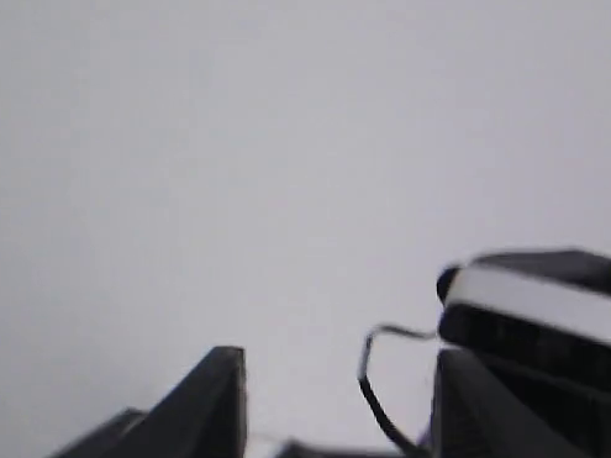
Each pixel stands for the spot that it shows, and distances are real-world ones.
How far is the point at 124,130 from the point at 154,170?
64 mm

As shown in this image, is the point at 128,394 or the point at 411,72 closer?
the point at 411,72

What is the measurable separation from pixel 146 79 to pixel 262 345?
354mm

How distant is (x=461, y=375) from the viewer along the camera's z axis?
101 mm

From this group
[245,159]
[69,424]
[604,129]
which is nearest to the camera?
[604,129]

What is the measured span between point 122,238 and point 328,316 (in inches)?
11.35

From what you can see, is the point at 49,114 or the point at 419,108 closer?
the point at 419,108

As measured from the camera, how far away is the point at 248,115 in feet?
2.335

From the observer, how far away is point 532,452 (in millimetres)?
79

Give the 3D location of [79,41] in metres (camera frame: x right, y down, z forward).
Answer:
(-0.278, -0.232, 0.765)

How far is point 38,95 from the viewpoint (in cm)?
79.7

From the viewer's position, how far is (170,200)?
0.764 meters

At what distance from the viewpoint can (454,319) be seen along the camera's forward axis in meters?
0.213

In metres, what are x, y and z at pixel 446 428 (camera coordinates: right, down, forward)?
(0.026, 0.036, 0.111)

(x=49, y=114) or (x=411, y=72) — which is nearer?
(x=411, y=72)

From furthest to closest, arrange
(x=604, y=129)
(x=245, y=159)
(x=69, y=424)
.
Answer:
(x=69, y=424), (x=245, y=159), (x=604, y=129)

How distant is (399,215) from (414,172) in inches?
2.01

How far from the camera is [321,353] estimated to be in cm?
74.0

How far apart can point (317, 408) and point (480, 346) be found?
57.3cm

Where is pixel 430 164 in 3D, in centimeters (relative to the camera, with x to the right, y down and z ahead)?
(13.5, -6.9, 65.3)

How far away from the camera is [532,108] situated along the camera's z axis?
60.5 cm

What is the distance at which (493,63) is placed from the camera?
23.93 inches

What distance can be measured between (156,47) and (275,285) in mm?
318
